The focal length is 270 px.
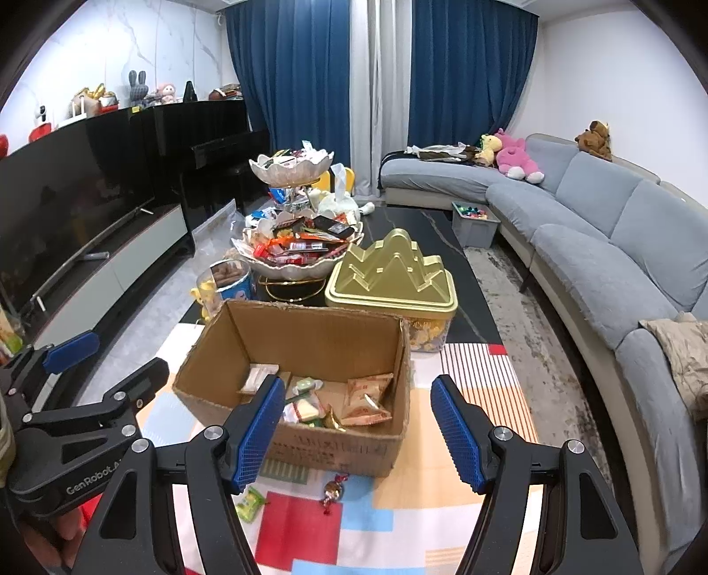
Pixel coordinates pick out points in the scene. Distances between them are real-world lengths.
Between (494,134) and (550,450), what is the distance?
9.540ft

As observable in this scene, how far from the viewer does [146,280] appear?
119.7 centimetres

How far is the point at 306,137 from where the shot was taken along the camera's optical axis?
2.20 meters

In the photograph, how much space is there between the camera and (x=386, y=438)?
0.20 meters

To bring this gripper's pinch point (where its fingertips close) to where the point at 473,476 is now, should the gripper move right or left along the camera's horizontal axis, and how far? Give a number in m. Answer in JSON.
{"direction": "right", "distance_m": 0.036}

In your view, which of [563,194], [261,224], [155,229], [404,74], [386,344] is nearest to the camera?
[386,344]

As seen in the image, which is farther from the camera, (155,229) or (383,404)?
(155,229)

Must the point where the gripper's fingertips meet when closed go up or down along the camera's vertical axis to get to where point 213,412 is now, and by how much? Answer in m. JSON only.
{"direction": "down", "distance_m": 0.072}

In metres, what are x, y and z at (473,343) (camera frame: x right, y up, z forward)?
(0.219, -0.073, 0.482)

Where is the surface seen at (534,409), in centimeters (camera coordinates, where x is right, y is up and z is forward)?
(61.2, -36.4, 75.4)

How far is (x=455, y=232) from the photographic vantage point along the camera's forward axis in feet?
5.51

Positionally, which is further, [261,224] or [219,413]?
[261,224]

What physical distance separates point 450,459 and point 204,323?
1.726 feet

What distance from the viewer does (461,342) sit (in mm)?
485

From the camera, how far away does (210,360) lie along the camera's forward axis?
29.8 centimetres

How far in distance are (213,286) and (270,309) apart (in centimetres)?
19.9

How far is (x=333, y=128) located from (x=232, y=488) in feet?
8.85

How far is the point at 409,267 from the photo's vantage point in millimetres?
401

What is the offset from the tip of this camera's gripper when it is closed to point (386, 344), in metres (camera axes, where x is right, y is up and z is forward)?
(0.036, -0.014, 0.215)

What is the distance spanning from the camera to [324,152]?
58.9 centimetres

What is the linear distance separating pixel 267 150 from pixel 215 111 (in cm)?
71.0

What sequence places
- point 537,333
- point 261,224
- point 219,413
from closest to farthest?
1. point 219,413
2. point 261,224
3. point 537,333

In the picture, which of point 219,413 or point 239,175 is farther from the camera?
point 239,175

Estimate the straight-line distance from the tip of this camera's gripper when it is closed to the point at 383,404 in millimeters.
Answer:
242

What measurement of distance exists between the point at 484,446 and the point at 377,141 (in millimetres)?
2649

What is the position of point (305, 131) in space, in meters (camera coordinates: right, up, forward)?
(-0.500, 1.638, 2.164)

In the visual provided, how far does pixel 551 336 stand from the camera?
3.345 ft
